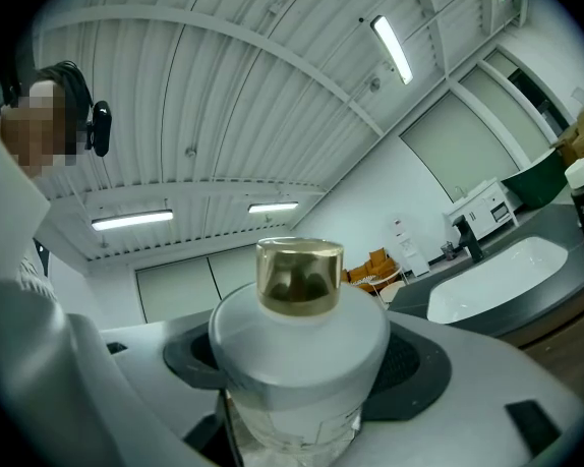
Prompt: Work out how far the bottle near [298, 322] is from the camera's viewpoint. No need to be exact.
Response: 7 cm

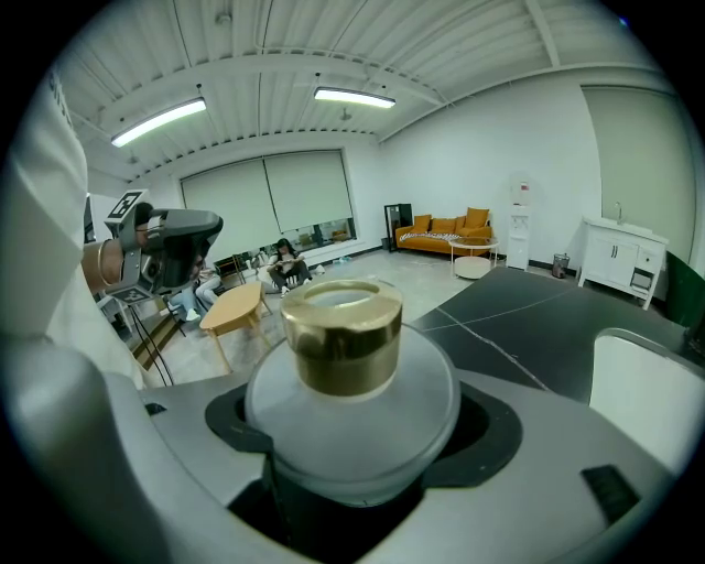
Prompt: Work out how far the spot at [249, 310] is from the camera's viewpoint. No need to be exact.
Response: 116 cm

